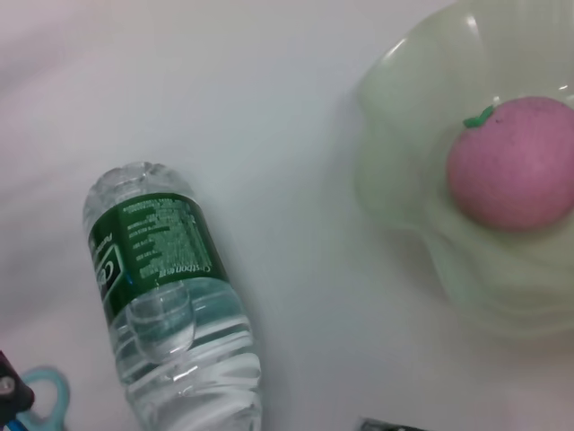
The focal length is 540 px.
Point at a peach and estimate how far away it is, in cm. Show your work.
Pixel: (511, 162)
Edges: (510, 101), (510, 231)
Size in the image = 231 - 101 = 130 px
True size: about 6.2 cm
Depth = focal length * true size / size in the image = 540 * 6.2 / 130 = 25.8 cm
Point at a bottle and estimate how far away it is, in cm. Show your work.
Pixel: (170, 295)
Edges: (106, 317), (232, 288)
Size in the image = sqrt((232 - 106)^2 + (317 - 288)^2) = 129 px
True size: about 5.6 cm
Depth = focal length * true size / size in the image = 540 * 5.6 / 129 = 23.4 cm
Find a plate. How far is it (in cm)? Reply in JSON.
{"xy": [404, 80], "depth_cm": 29.5}
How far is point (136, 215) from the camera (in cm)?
25.4
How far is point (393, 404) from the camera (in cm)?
24.6
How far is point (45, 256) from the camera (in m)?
0.33
